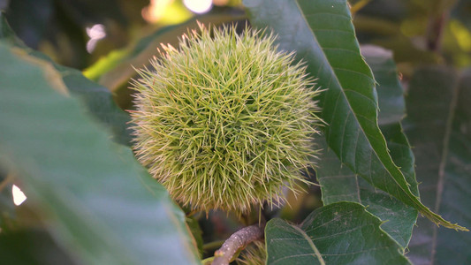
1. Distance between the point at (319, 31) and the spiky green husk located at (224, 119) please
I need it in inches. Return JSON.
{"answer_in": 2.1}
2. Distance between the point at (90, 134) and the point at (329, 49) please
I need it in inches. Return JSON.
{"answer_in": 4.4}
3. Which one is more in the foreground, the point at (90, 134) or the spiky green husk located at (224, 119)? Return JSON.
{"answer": "point at (90, 134)"}
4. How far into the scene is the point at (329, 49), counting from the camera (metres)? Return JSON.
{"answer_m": 0.242}
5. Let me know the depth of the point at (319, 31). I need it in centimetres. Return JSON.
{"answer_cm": 24.5}
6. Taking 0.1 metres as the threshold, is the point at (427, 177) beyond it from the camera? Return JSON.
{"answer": true}
